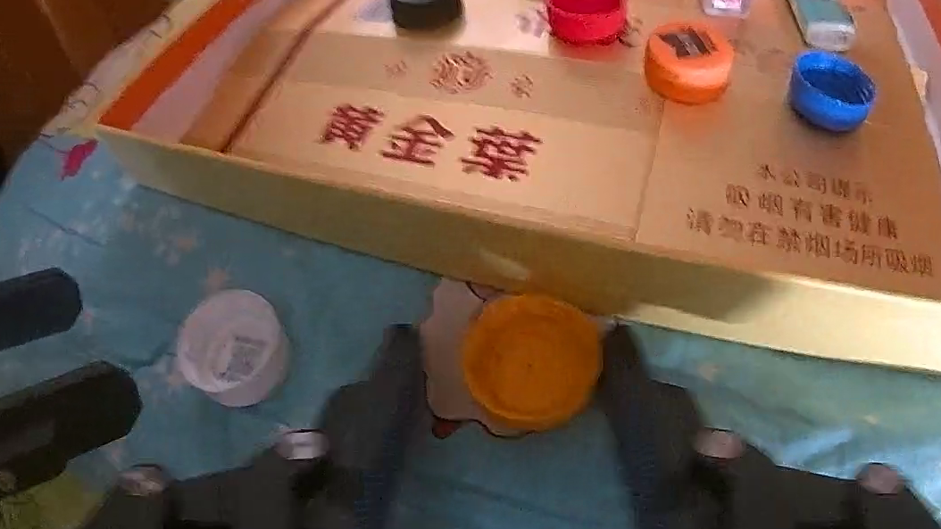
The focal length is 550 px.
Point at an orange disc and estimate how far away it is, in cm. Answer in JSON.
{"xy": [687, 54], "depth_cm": 16.8}
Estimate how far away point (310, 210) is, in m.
0.141
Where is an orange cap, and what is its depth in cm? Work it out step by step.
Pixel: (528, 352)
Edge pixels: (465, 337), (593, 385)
Size in pixels = √((593 - 465)² + (385 - 337)²) = 137 px
Physical size ≈ 3.1 cm
Depth = focal length · physical size / size in pixels = 550 · 3.1 / 137 = 12.4 cm
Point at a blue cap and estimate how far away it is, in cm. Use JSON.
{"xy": [830, 91], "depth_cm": 16.4}
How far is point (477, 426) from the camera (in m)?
0.117
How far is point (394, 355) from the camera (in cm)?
10.7
